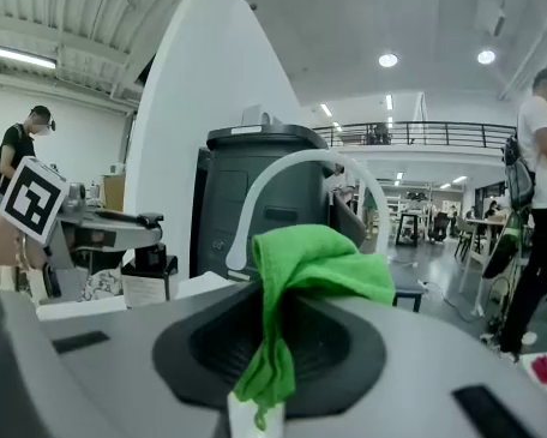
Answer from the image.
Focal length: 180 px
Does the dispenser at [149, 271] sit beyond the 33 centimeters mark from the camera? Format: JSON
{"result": false}
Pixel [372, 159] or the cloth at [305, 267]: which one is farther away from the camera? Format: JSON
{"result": "pixel [372, 159]"}
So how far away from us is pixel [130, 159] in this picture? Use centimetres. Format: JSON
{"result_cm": 58.9}
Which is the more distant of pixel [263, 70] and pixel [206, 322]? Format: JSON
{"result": "pixel [263, 70]"}
